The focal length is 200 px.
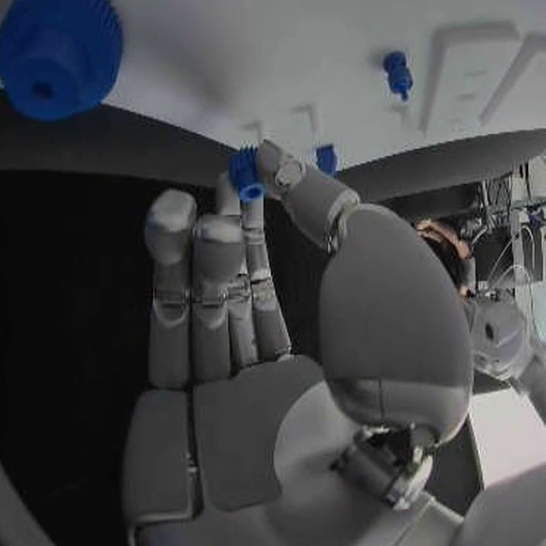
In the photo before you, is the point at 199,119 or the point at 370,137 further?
the point at 370,137

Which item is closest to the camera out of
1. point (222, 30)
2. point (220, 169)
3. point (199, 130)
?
point (222, 30)

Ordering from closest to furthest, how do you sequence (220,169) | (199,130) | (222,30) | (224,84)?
(222,30) → (224,84) → (199,130) → (220,169)

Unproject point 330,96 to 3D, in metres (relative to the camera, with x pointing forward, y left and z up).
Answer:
(0.106, -0.037, 0.093)

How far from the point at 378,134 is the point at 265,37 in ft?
0.476

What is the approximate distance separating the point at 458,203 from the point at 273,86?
4.891 feet

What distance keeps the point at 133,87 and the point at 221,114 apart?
0.059 metres

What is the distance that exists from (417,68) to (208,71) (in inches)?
4.77

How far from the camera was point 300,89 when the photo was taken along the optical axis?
9.9 cm

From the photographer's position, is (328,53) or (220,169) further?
(220,169)

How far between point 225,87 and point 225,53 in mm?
23

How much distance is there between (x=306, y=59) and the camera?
77mm

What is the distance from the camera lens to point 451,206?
955 mm

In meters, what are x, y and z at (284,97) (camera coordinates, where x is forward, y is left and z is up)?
(0.106, -0.006, 0.089)

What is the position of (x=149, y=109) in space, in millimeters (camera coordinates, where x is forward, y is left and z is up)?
(92, 79, 77)

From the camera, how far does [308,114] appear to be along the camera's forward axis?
0.409 ft

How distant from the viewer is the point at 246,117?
0.400ft

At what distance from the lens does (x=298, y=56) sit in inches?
2.93

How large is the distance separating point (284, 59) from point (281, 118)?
0.053 metres

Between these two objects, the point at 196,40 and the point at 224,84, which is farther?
the point at 224,84

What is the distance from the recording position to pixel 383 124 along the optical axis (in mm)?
137

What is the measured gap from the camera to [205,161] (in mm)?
197

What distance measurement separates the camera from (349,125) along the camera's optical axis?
14.2cm
